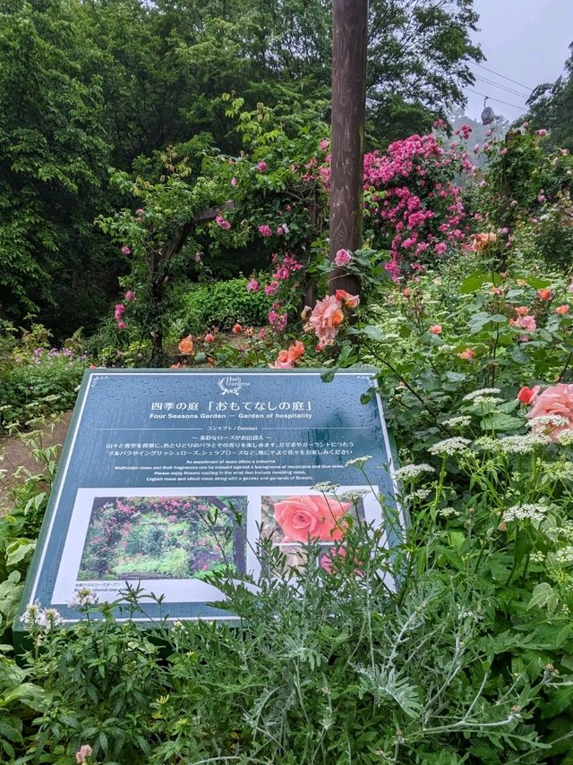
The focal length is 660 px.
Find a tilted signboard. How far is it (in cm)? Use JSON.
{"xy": [201, 481], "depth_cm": 105.8}
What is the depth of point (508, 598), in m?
0.81
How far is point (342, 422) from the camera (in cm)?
115.3
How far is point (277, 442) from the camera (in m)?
1.12
